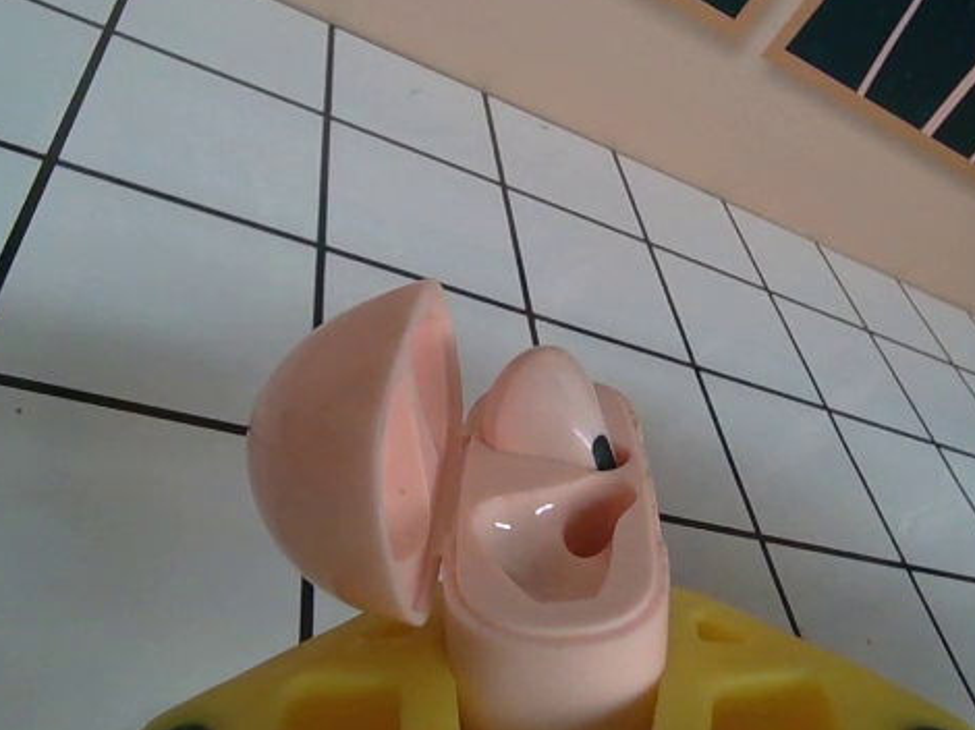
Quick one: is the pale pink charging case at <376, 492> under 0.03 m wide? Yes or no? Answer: No.
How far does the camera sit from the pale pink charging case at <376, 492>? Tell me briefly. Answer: The pale pink charging case at <376, 492> has a depth from the camera of 65 mm.
